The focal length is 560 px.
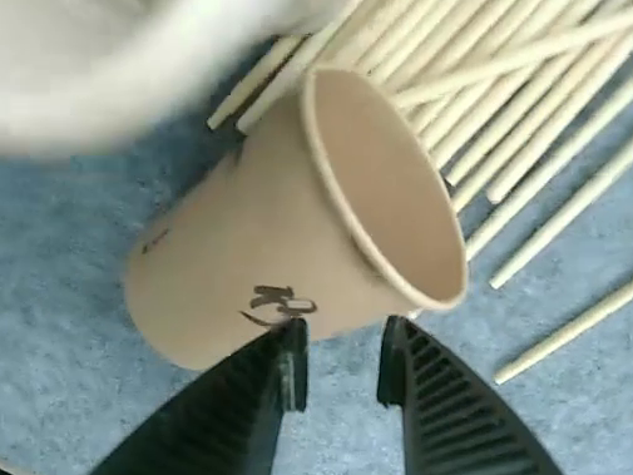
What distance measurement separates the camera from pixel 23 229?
8.87 inches

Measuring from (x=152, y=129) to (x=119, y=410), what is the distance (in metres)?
0.129

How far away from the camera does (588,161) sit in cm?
20.3

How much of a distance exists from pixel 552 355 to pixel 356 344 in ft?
0.275

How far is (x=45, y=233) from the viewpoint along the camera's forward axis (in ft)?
0.740

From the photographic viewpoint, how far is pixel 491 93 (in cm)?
19.3

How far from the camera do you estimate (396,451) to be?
0.260 meters

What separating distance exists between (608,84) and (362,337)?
13.4 centimetres

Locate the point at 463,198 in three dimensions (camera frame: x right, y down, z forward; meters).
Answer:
(0.055, -0.014, 0.207)

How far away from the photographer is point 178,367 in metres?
0.248

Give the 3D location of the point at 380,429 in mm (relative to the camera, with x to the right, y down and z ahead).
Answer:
(29, 87, 255)

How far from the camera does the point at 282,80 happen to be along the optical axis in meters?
0.196

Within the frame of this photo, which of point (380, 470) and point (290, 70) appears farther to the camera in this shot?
point (380, 470)

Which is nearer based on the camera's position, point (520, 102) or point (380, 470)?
point (520, 102)

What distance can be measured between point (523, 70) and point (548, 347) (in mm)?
115

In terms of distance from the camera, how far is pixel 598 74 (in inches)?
7.44

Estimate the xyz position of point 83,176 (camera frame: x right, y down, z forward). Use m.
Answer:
(-0.086, -0.023, 0.216)

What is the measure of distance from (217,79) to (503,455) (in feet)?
0.511

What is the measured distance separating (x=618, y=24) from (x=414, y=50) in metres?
0.067

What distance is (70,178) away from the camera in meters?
0.216

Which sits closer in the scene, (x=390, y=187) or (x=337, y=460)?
(x=390, y=187)
